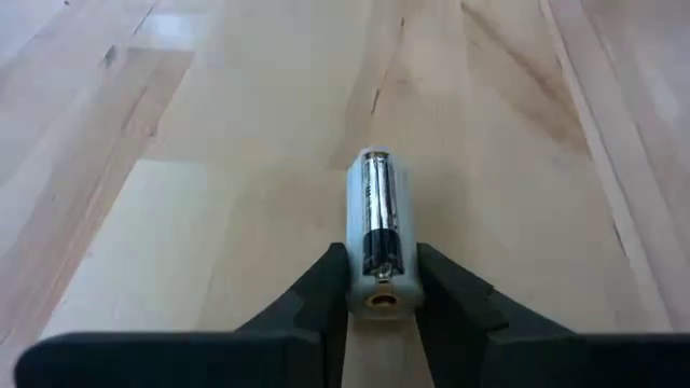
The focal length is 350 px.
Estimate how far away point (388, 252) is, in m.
0.093
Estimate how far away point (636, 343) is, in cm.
3.5
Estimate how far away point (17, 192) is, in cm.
13.2
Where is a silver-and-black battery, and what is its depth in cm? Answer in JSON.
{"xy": [378, 220], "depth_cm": 9.9}
